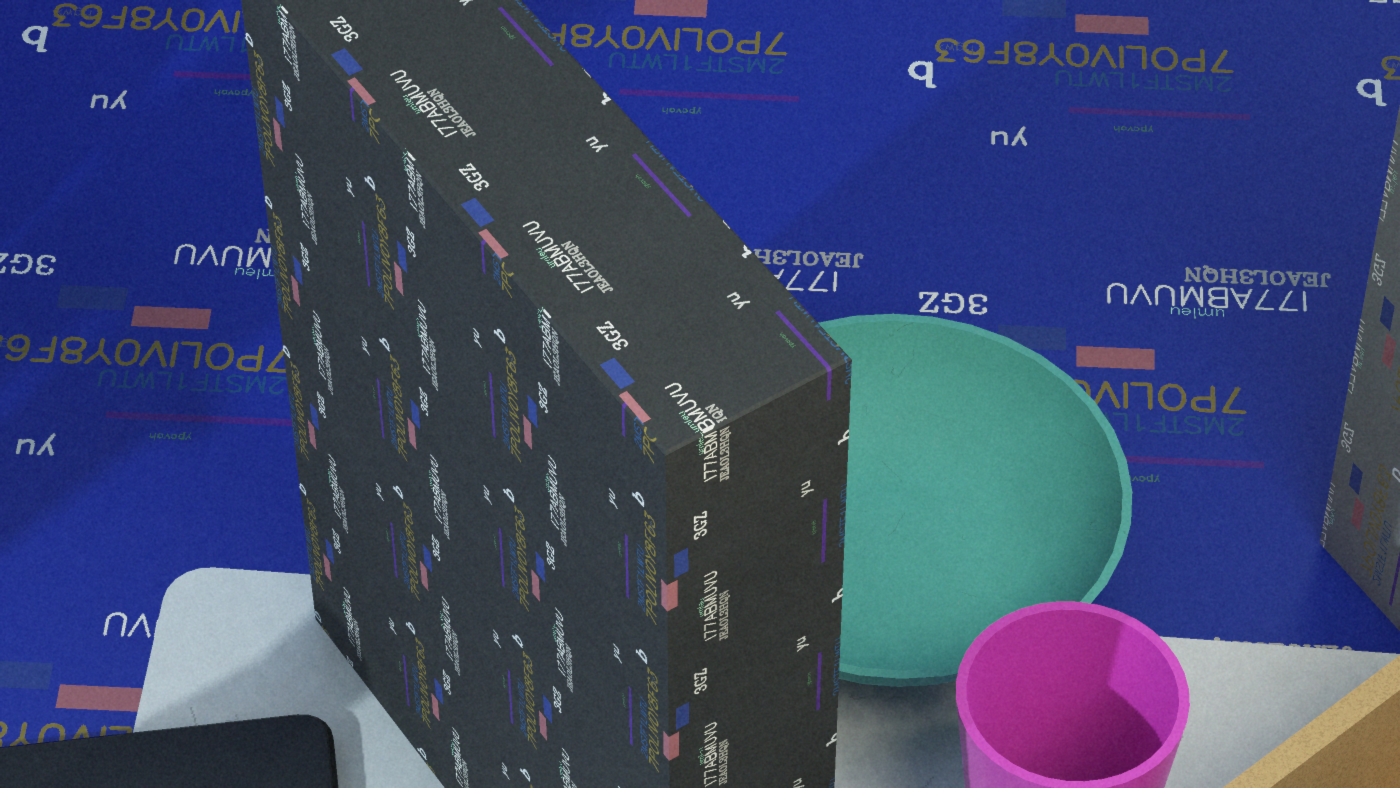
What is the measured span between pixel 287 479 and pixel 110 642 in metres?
0.083

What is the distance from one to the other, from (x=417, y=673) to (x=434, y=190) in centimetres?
23.8

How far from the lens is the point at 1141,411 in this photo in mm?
1334

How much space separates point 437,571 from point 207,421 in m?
0.208

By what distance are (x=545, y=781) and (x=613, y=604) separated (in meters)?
0.129

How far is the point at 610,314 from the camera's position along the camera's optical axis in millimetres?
982

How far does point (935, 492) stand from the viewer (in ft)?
4.287

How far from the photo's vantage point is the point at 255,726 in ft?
4.076

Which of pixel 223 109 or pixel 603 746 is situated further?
pixel 223 109

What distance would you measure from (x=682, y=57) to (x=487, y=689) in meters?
0.353

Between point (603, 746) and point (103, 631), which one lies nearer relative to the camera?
point (603, 746)

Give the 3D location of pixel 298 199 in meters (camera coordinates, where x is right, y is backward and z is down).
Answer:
(-0.108, -1.107, -0.053)

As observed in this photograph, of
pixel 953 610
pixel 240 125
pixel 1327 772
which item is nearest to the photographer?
pixel 1327 772

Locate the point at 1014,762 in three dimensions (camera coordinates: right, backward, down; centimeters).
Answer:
(9.2, -120.5, 10.8)

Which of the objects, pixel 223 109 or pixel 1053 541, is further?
pixel 223 109

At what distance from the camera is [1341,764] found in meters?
1.173

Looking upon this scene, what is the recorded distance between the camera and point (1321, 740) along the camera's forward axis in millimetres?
1156

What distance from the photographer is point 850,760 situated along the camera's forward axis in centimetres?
124.4

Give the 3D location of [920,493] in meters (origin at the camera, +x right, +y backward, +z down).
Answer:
(0.070, -1.306, 0.032)

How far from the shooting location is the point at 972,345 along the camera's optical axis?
130.7cm

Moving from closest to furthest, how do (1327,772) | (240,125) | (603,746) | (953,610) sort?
(603,746), (1327,772), (953,610), (240,125)

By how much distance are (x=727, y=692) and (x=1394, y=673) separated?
9.11 inches

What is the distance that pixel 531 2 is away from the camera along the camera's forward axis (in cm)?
145.8
